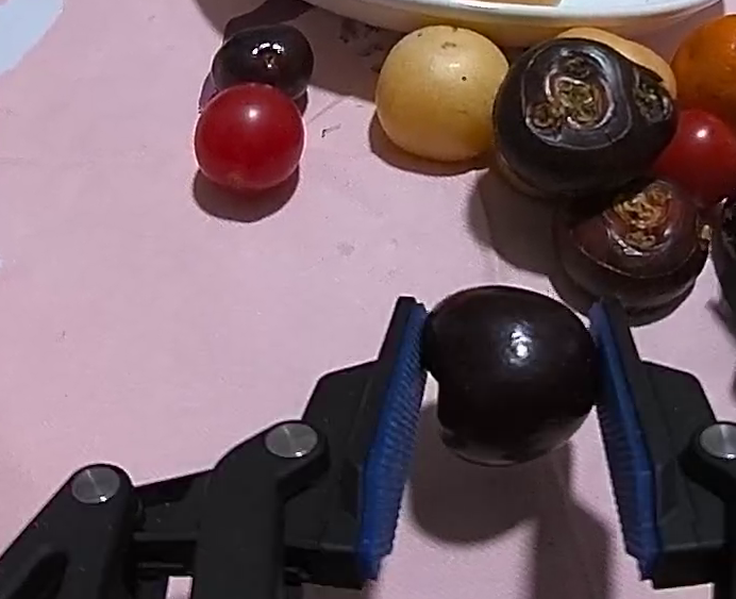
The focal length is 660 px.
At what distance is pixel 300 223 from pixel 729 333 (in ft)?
0.40

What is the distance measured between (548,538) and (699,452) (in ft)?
0.21

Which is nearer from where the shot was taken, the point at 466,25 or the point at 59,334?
the point at 59,334

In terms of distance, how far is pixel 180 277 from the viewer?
6.64 inches

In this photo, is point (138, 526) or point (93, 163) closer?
point (138, 526)

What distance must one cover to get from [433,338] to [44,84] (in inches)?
7.08

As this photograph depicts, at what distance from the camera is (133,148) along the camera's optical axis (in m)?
0.19

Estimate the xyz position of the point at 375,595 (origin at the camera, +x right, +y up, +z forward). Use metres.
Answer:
(-0.001, -0.061, 0.125)

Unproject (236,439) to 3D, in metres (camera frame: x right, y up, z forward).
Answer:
(-0.030, -0.032, 0.144)

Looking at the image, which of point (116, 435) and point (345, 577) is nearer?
point (345, 577)

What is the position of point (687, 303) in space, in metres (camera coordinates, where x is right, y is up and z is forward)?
(0.085, -0.004, 0.163)

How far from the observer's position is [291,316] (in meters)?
0.16

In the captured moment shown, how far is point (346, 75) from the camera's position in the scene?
21.7cm

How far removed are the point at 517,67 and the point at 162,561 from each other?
13.8 centimetres

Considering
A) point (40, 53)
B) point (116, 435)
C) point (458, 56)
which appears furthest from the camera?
point (40, 53)

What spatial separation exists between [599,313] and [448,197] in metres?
0.08

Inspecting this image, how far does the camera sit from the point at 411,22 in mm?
193

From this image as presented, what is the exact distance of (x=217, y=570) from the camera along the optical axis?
0.07m

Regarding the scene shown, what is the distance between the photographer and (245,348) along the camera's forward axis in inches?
6.22

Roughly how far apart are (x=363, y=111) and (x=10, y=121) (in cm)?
12.5

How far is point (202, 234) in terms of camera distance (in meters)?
0.18

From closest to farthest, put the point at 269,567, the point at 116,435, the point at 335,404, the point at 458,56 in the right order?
the point at 269,567 → the point at 335,404 → the point at 116,435 → the point at 458,56

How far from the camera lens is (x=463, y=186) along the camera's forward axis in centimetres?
18.6
